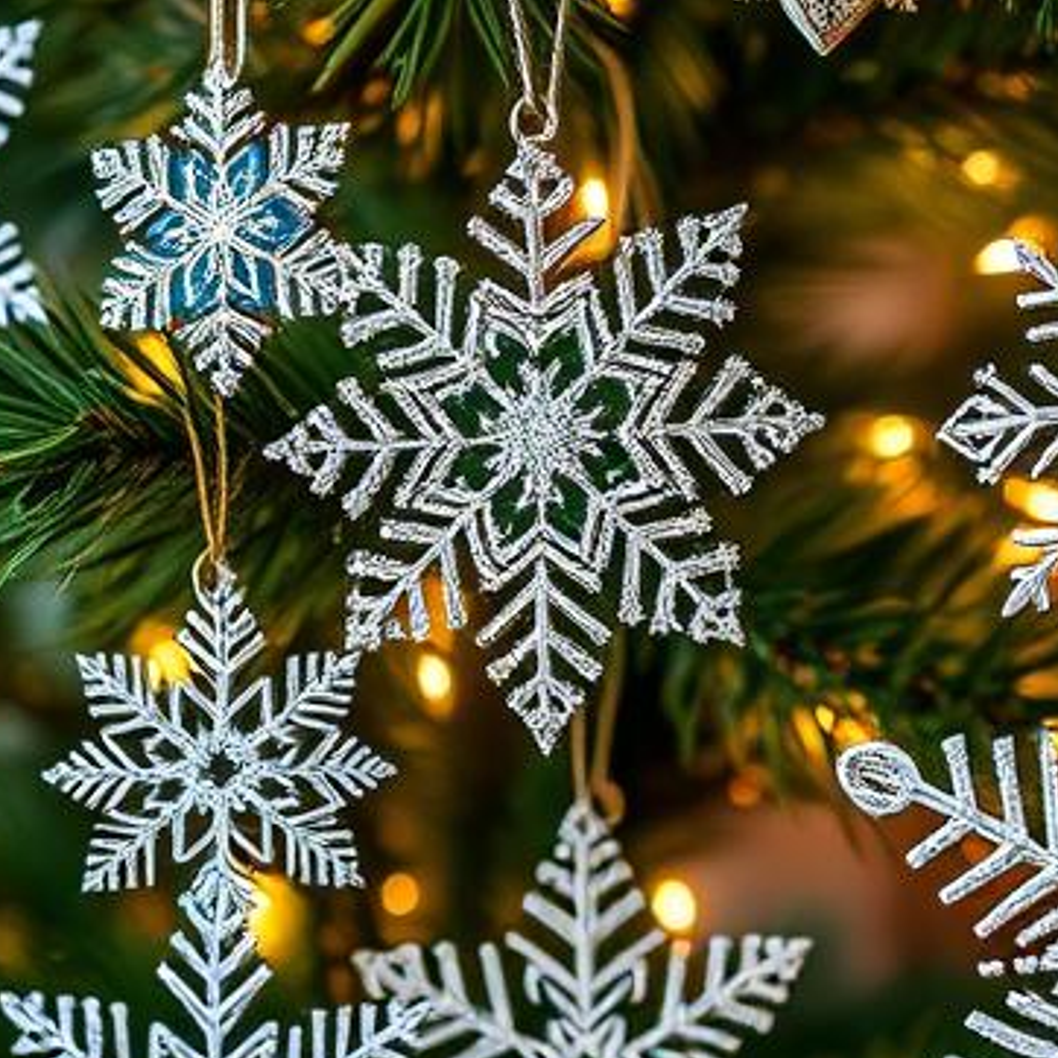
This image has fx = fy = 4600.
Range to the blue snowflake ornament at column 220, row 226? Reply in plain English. The blue snowflake ornament at column 220, row 226 has a depth from the camera of 73.2 cm.
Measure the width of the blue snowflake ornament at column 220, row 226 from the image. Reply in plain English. The span of the blue snowflake ornament at column 220, row 226 from edge to edge is 4.4 cm.
